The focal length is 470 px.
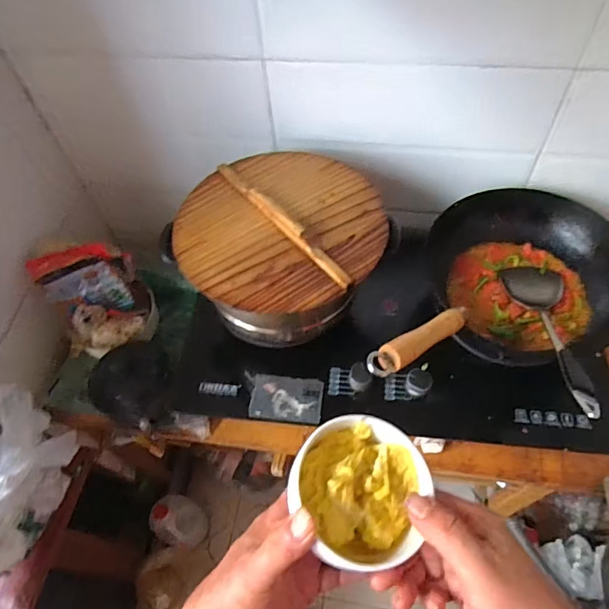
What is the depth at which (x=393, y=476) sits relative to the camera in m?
0.36

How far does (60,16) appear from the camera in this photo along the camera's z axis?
2.712 ft

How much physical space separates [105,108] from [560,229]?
3.001 ft

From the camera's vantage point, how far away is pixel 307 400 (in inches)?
30.24

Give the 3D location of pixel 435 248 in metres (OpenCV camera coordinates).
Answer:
(0.223, -0.096, 0.804)

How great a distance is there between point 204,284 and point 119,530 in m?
0.97

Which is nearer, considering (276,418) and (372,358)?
(372,358)

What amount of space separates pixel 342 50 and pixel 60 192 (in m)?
0.64

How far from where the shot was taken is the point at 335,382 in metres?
0.79

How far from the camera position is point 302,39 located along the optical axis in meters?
0.71

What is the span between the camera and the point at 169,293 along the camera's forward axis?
1036 millimetres

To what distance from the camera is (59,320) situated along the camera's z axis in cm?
93.7

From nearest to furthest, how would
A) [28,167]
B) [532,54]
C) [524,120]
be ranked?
1. [532,54]
2. [524,120]
3. [28,167]

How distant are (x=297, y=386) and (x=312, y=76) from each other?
0.51 metres

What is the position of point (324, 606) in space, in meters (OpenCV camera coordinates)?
(0.053, 0.812, 1.266)

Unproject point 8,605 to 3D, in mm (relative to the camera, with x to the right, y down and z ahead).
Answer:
(-449, 456, 714)

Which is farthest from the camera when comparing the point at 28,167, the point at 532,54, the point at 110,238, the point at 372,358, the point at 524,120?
the point at 110,238

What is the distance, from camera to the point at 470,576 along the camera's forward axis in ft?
0.98

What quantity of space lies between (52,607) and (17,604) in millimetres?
308

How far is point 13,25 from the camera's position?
780 millimetres

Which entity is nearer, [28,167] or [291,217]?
[291,217]

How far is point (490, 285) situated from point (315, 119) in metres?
0.42

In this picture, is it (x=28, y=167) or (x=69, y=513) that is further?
(x=28, y=167)
